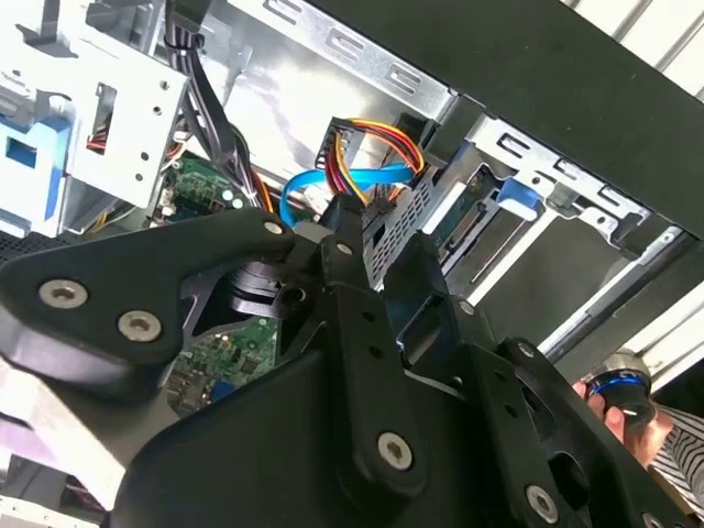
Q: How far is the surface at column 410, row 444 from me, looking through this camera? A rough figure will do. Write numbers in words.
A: seven centimetres
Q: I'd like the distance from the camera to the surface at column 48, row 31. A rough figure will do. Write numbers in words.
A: fifteen centimetres
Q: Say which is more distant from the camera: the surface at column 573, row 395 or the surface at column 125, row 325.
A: the surface at column 573, row 395
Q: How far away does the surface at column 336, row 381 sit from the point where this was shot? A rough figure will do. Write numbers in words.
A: eight centimetres
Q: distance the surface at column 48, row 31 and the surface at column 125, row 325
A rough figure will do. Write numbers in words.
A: fourteen centimetres
